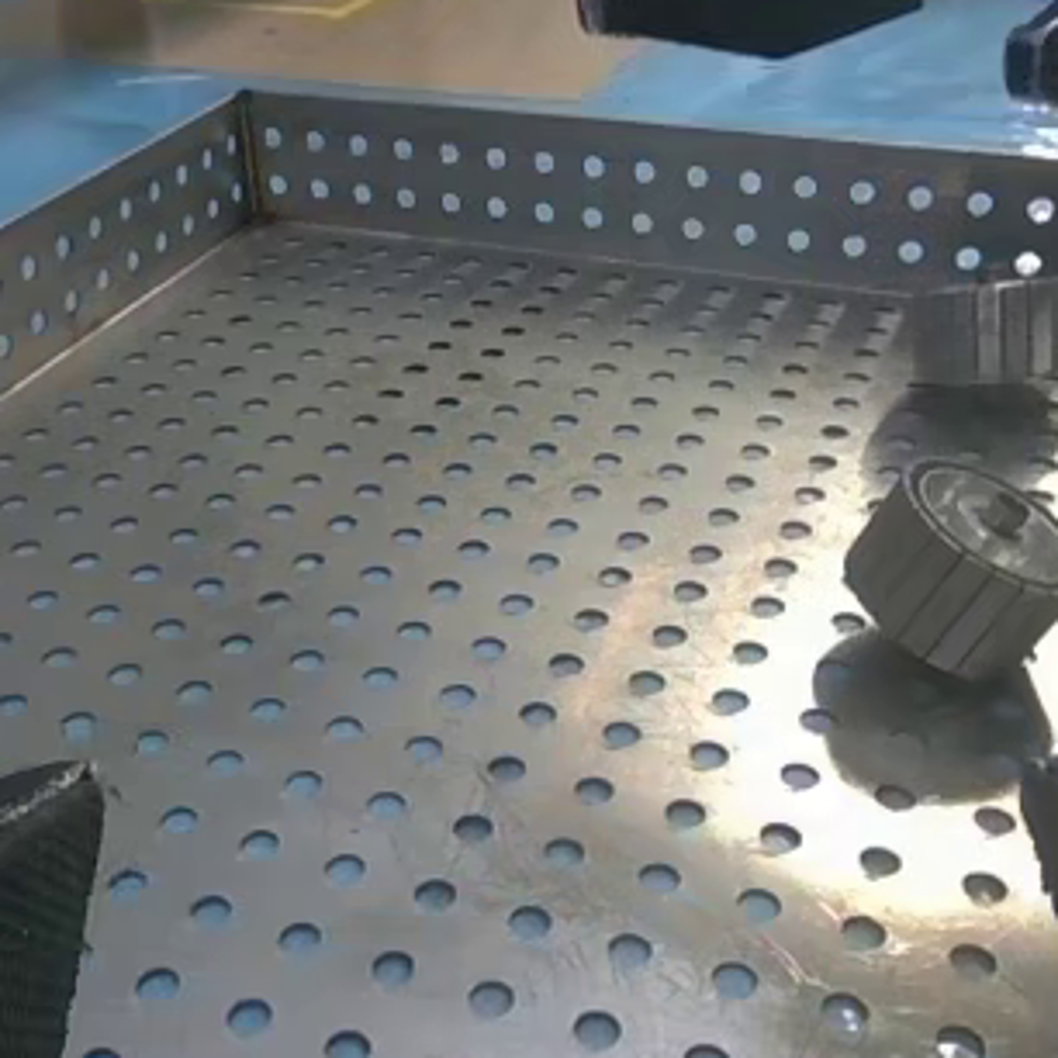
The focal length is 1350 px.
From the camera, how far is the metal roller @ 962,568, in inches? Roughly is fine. 9 in
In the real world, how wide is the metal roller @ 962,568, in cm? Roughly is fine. 3 cm
